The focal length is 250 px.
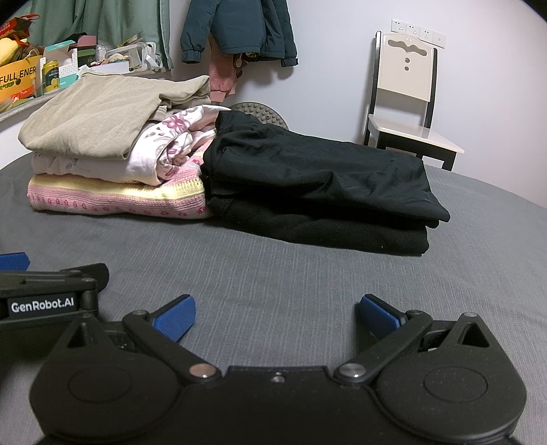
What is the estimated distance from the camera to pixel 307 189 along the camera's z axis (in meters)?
0.178

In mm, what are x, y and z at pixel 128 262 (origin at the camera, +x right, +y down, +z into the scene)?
(-110, 20, 166)

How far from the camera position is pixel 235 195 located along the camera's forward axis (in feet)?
0.607

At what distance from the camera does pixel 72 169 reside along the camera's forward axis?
0.180 m

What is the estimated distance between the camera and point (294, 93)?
1.290 m

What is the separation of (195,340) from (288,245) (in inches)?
3.78

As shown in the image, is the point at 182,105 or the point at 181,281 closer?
the point at 181,281

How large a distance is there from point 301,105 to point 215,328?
144.1 centimetres

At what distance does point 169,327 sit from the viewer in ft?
0.324

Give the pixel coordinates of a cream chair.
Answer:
[407, 99]

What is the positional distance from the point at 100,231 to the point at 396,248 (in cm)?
25.1

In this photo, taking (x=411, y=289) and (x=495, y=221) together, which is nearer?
(x=411, y=289)

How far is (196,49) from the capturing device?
0.778 m

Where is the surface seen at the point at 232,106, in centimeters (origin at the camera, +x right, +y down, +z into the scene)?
(-26.2, -75.8, 135.7)

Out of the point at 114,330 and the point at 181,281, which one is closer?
the point at 114,330

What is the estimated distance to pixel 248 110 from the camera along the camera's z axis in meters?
1.365

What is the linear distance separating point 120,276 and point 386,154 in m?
0.266

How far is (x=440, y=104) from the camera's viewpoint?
112.3 centimetres
